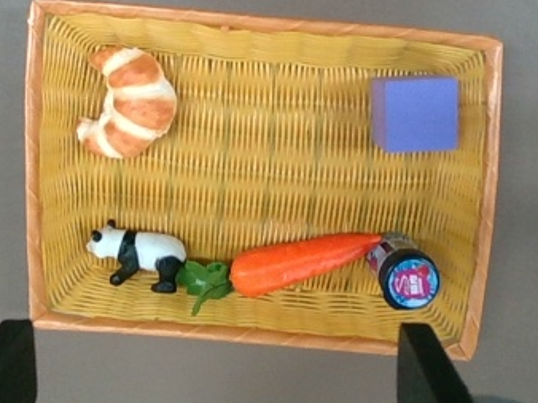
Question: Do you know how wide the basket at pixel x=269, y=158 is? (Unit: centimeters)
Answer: About 27.8 cm.

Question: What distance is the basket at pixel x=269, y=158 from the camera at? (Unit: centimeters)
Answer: Maybe 58.0 cm.

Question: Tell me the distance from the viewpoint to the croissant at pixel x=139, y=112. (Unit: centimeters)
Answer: That's 52.3 cm.

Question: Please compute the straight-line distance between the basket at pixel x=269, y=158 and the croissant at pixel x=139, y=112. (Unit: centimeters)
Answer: Around 13.2 cm.

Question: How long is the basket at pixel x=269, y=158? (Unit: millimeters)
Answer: About 397 mm, I think.

